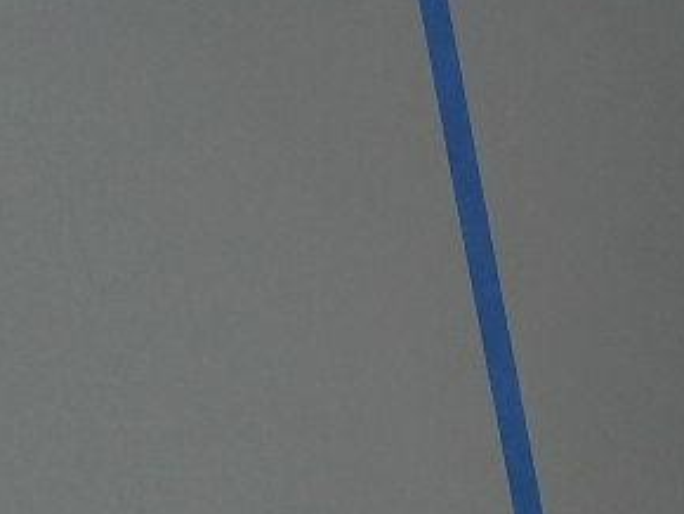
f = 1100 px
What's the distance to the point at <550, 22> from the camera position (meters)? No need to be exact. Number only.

0.38

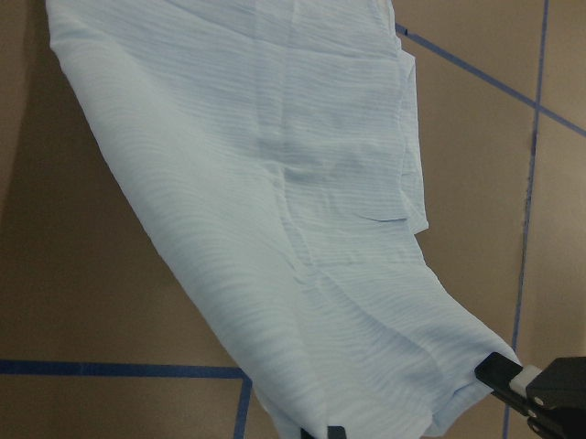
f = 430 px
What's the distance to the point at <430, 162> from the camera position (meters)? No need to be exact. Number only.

0.51

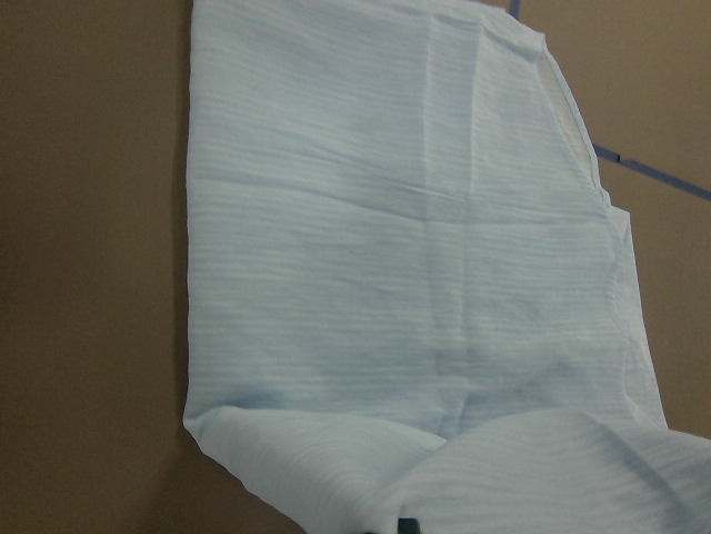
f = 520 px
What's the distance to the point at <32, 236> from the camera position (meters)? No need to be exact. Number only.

0.30

